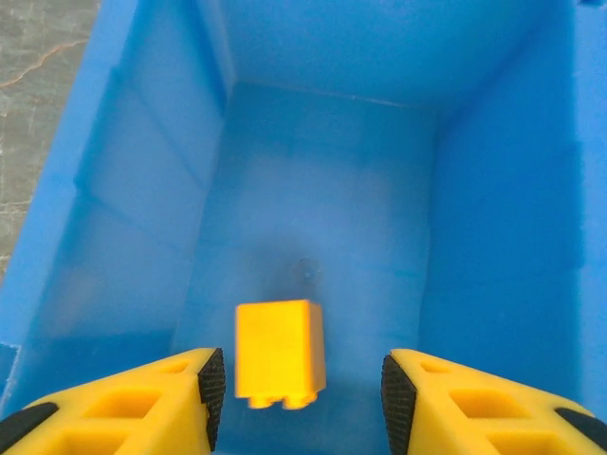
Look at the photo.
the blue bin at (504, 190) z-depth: 0.14 m.
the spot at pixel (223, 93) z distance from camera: 0.21 m.
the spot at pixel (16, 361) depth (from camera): 0.09 m.
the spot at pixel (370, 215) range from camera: 0.21 m.
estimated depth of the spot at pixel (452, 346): 0.16 m.
